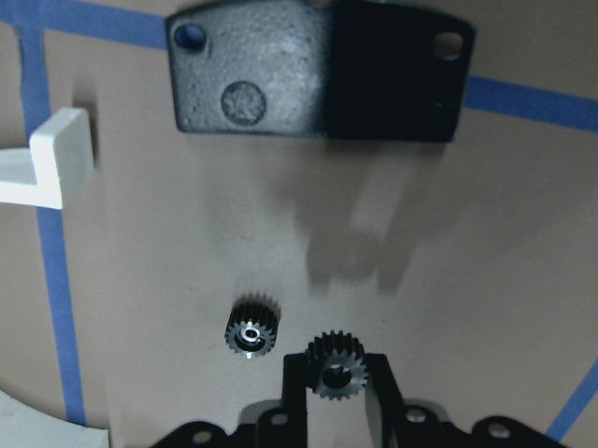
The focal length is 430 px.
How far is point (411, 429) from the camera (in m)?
0.108
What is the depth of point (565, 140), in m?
0.146
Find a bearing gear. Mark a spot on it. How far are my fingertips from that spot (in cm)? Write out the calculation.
Where the fingertips would meet: pixel (335, 380), depth ~ 16.0 cm
Bearing gear: pixel (334, 355), depth ~ 14.5 cm
Ahead = object depth - fingertip depth = 14.5 - 16.0 = -1.5 cm
Right of the fingertips ~ -0.1 cm
Down from the fingertips ~ -1.4 cm
Total distance = sqrt(ahead**2 + right**2 + down**2) = sqrt((-1.5)**2 + (-0.1)**2 + (-1.4)**2) = 2.1 cm
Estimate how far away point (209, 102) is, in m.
0.134
